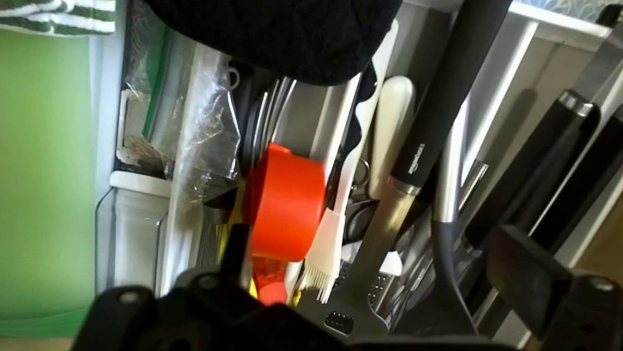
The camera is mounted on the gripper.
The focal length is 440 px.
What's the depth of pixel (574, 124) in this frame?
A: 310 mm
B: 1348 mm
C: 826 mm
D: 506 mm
A: 310 mm

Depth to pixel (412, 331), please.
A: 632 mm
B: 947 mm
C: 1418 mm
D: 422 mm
D: 422 mm

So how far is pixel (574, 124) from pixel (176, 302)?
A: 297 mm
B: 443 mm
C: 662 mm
A: 297 mm

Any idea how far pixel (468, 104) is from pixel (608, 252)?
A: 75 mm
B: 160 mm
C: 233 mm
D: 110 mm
B: 160 mm

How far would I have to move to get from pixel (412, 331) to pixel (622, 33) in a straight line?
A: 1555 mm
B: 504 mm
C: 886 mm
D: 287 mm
D: 287 mm

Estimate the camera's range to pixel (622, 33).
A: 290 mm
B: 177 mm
A: 290 mm

